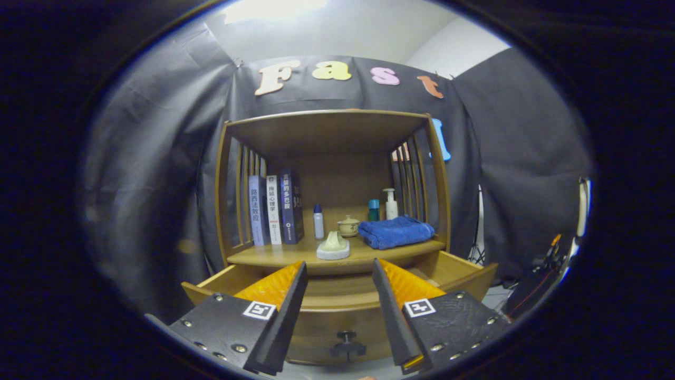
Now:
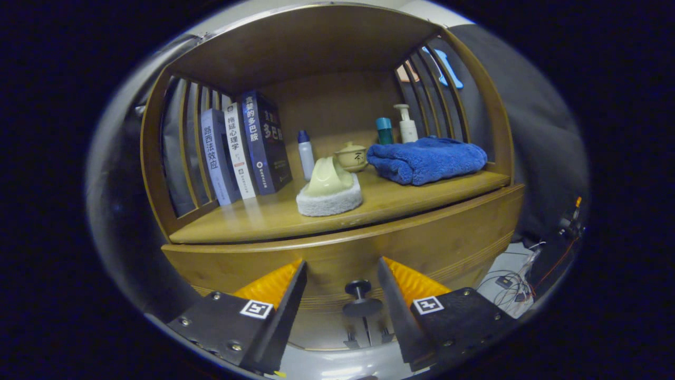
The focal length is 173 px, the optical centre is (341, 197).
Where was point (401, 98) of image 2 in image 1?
[391, 177]
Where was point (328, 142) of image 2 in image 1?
[334, 212]
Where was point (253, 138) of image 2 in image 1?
[286, 206]
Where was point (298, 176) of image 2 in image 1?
[310, 234]
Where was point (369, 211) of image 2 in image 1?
[352, 259]
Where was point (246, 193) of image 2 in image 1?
[275, 241]
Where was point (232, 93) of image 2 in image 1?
[266, 156]
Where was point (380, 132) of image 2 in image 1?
[371, 210]
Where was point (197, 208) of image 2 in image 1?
[242, 244]
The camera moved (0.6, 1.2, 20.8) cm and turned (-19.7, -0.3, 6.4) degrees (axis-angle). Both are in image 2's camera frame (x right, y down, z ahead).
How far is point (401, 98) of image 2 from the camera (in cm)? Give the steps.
In image 1: (391, 177)
Lens distortion: too large to triangulate
Depth ≈ 44.4 cm
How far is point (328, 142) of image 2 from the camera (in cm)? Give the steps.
In image 1: (334, 212)
Lens distortion: too large to triangulate
Depth ≈ 47.9 cm
